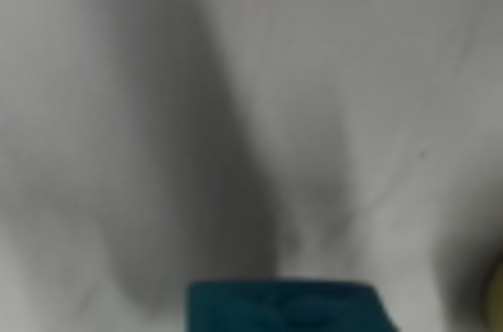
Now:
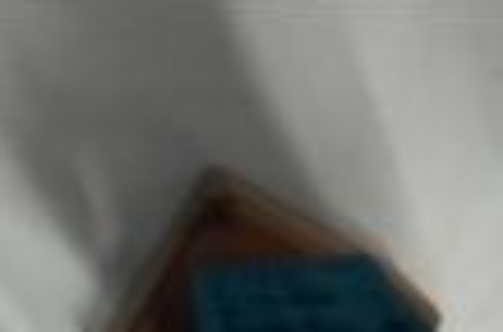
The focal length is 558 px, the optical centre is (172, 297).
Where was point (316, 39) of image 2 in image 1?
out of view
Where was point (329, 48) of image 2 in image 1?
out of view
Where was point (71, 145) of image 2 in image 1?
out of view
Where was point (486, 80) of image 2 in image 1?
out of view
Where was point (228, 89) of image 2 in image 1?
out of view
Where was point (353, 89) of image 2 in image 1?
out of view
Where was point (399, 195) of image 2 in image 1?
out of view
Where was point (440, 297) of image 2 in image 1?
out of view
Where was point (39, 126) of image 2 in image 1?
out of view
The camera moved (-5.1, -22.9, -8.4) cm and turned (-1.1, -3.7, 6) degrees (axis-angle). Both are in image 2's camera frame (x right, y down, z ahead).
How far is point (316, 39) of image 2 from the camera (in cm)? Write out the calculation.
Same point in image 1: out of view, so can't triangulate
Depth by eye ≈ 17.9 cm
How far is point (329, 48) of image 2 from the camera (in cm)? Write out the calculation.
Same point in image 1: out of view, so can't triangulate
Depth by eye ≈ 18.0 cm
